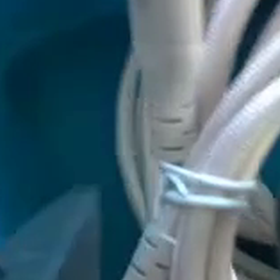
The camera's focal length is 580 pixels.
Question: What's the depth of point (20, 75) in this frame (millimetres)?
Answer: 206

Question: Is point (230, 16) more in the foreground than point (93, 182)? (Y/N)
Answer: Y

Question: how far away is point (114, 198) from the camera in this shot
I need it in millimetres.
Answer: 200

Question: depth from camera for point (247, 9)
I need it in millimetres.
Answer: 114

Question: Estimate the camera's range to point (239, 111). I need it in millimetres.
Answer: 113

